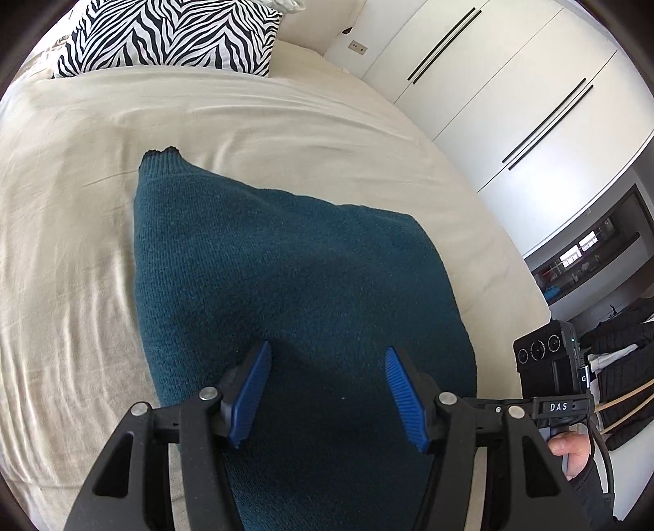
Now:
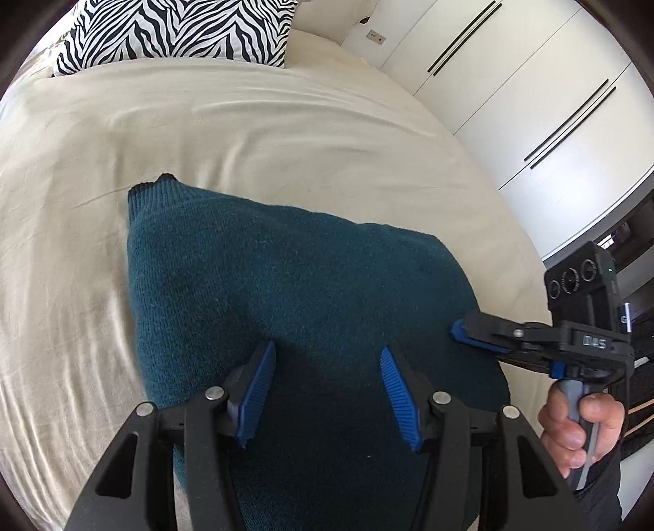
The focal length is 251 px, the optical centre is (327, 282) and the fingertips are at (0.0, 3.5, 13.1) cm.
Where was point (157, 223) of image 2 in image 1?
[163, 184]
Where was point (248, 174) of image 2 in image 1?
[236, 165]
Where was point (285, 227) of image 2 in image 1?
[272, 206]
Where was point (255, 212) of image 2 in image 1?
[247, 192]
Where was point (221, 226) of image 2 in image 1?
[220, 194]
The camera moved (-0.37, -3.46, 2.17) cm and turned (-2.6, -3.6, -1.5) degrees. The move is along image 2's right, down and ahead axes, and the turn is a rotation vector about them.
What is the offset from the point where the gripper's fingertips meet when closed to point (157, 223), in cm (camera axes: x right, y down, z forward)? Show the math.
In image 1: (163, 184)
Lens distortion: too large to triangulate
Estimated depth ≈ 11.2 cm
Right of the camera ≈ -9.4 cm
Down from the camera ≈ -3.3 cm
Offset = (right, down, depth) − fingertips = (-9.4, -3.3, 11.2) − (0.0, 3.5, 13.1) = (-9.4, -6.8, -1.9) cm
If I closed now, would that point be between the fingertips? no
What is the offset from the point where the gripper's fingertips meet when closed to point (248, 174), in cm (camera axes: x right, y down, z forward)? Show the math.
In image 1: (236, 165)
Lens distortion: too large to triangulate
Estimated depth ≈ 19.8 cm
Right of the camera ≈ -6.9 cm
Down from the camera ≈ -9.5 cm
Offset = (right, down, depth) − fingertips = (-6.9, -9.5, 19.8) − (0.0, 3.5, 13.1) = (-6.9, -13.0, 6.7) cm
If I closed now, would that point be between the fingertips? no
